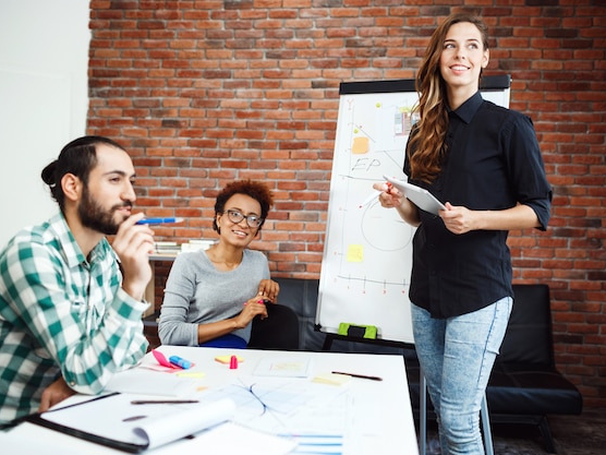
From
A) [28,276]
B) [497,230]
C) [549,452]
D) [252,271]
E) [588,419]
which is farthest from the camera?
[588,419]

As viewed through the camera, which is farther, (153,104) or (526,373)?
(153,104)

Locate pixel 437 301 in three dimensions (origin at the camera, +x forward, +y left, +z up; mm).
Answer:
(1595, -404, -222)

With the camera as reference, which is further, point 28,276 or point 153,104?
point 153,104

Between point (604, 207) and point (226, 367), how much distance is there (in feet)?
9.37

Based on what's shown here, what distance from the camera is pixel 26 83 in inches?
140

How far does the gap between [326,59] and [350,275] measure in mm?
1787

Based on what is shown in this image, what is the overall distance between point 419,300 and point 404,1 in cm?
248

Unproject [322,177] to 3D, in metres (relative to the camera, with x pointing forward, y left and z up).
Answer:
(3.55, -0.13, 0.33)

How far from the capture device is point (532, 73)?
3373 millimetres

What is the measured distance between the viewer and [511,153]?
1.53 meters

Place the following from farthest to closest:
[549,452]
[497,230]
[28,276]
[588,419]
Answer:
[588,419], [549,452], [497,230], [28,276]

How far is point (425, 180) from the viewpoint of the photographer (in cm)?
171

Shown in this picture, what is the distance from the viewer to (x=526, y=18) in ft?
11.1

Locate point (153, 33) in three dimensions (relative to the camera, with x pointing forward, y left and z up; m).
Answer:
(3.67, 1.02, 1.32)

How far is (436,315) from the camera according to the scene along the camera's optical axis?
1.59 meters

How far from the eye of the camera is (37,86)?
3.60 metres

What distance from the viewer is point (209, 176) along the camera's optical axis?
3635 mm

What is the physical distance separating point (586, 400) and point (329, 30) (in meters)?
2.89

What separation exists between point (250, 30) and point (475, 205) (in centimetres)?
253

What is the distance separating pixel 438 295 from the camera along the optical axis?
5.22 ft

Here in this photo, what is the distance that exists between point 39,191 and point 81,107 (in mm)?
637

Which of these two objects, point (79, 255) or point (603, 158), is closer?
point (79, 255)
